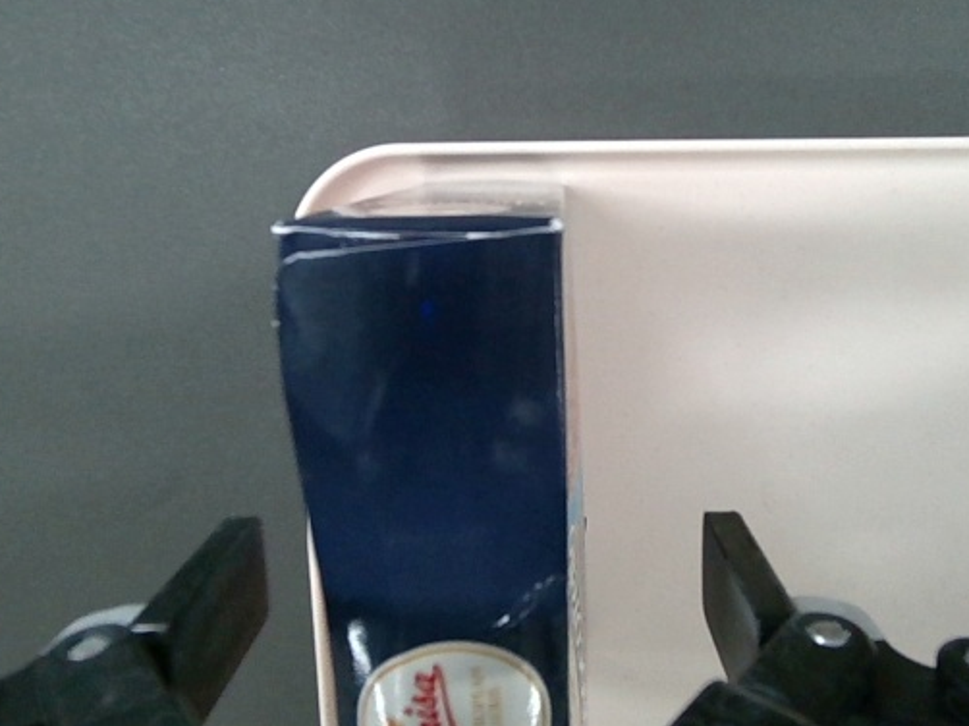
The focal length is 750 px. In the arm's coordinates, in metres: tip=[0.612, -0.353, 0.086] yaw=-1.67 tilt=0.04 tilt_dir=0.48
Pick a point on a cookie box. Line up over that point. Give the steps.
Cookie box: at (427, 439)
Spot straight below the gripper: (476, 514)
Error right in the image ≈ -0.007 m
Error up in the image ≈ 0.024 m
Image right, in the arm's axes = (cos(yaw), sin(yaw)) = (cos(-1.67), sin(-1.67)) = (-0.099, -0.995)
Image up, in the arm's axes = (-sin(yaw), cos(yaw)) = (0.995, -0.099)
Move = error right × image right + error up × image up = -0.007 × (-0.099, -0.995) + 0.024 × (0.995, -0.099) = (0.025, 0.005) m
New position = tip + move = (0.612, -0.353) + (0.025, 0.005) = (0.637, -0.348) m
Length of the move = √(0.025² + 0.005²) = 0.025 m
Lined up to begin with (within 0.02 m)? 0.025 ≥ 0.02, so no
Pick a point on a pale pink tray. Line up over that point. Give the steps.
Pale pink tray: at (836, 342)
Spot straight below the gripper: (476, 514)
Error right in the image ≈ 0.103 m
Error up in the image ≈ 0.022 m
Image right, in the arm's axes = (cos(yaw), sin(yaw)) = (cos(-1.67), sin(-1.67)) = (-0.099, -0.995)
Image up, in the arm's axes = (-sin(yaw), cos(yaw)) = (0.995, -0.099)
Move = error right × image right + error up × image up = 0.103 × (-0.099, -0.995) + 0.022 × (0.995, -0.099) = (0.012, -0.105) m
New position = tip + move = (0.612, -0.353) + (0.012, -0.105) = (0.624, -0.458) m
Length of the move = √(0.012² + (-0.105)²) = 0.106 m
Lined up to begin with (within 0.02 m)? 0.106 ≥ 0.02, so no
